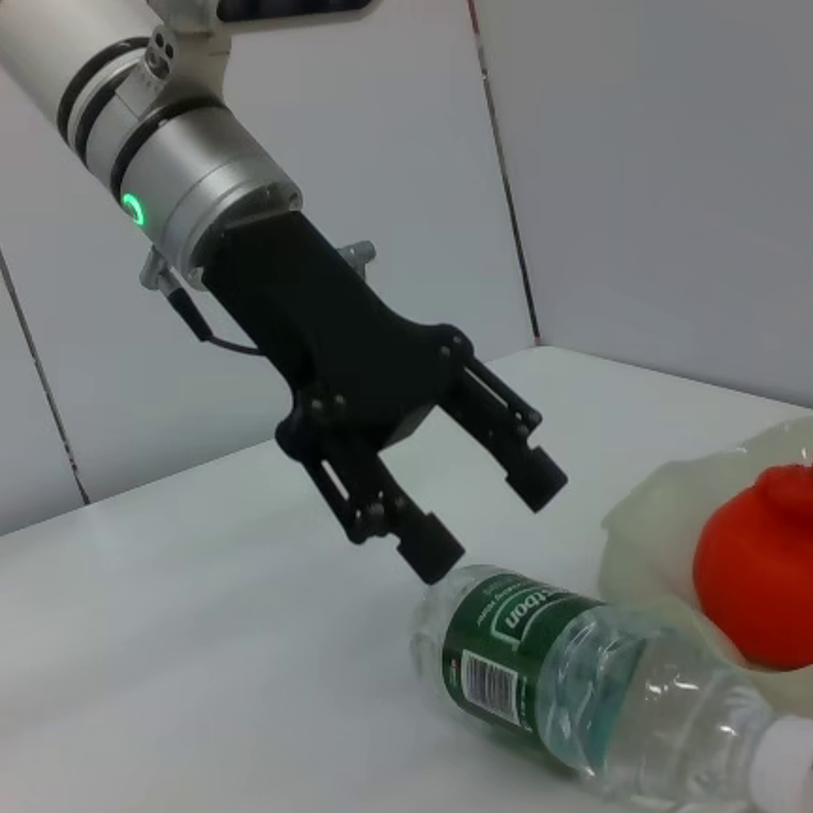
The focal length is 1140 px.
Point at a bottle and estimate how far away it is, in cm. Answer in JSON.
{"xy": [625, 699], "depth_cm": 37.8}
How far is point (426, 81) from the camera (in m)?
0.90
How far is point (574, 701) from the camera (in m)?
0.39
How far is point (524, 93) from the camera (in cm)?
88.2
